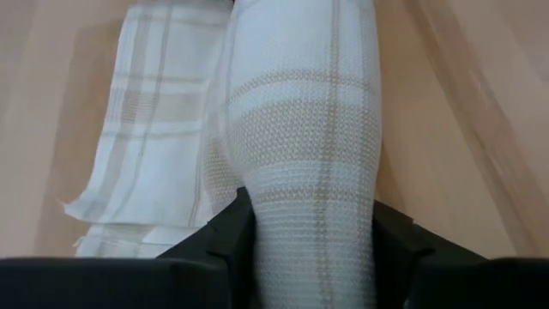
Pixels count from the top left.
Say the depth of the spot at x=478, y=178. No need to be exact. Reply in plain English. Somewhere near 12 cm.
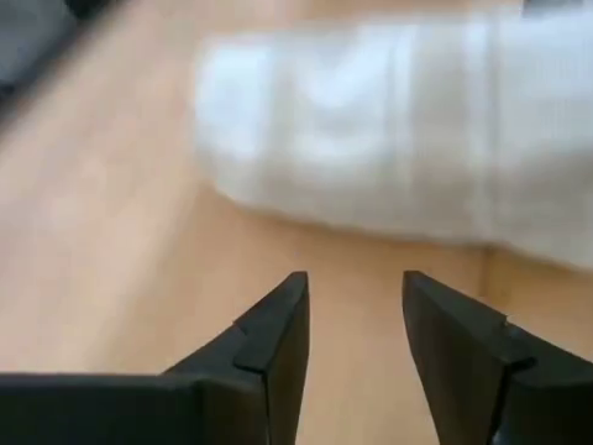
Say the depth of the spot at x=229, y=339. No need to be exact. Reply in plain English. Somewhere near 7 cm.
